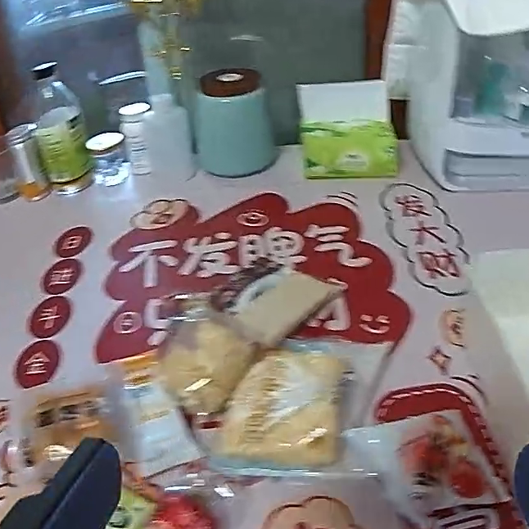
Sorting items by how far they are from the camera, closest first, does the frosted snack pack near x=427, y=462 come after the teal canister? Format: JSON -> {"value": "no"}
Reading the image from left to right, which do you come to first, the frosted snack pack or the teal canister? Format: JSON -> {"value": "the teal canister"}
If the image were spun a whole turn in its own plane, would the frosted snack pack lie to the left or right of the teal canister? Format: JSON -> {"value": "right"}
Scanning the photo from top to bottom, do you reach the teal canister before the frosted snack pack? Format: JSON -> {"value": "yes"}
